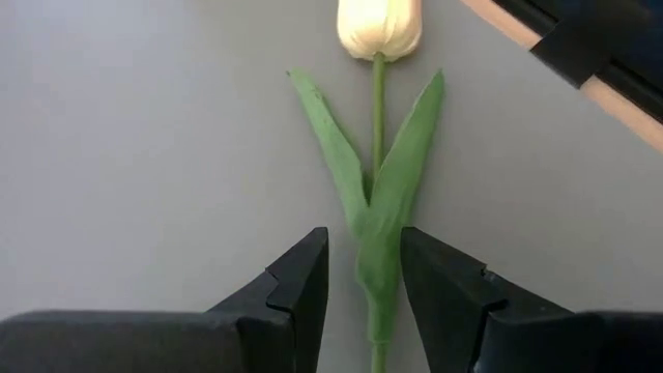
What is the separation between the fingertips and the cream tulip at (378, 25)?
Distance from the claw tips to the cream tulip at (378, 25) is estimated at 8.4 cm.
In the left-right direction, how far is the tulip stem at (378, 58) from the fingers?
Measured sideways from the fingers, the position of the tulip stem at (378, 58) is 0.8 cm to the right.
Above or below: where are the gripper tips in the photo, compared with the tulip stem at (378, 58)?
In the photo, the gripper tips are below the tulip stem at (378, 58).
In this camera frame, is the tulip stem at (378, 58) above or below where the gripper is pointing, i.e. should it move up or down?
As shown by the wrist cam, the gripper reaches the tulip stem at (378, 58) in aim by moving up.
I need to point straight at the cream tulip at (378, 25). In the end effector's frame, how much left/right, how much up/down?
In the tool frame, pointing the fingers straight at the cream tulip at (378, 25) calls for a shift of 0.7 cm to the right and 7.1 cm up.
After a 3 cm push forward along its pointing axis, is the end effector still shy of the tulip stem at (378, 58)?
Yes
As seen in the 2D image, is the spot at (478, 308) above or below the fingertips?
In the 2D image, the spot at (478, 308) is below the fingertips.
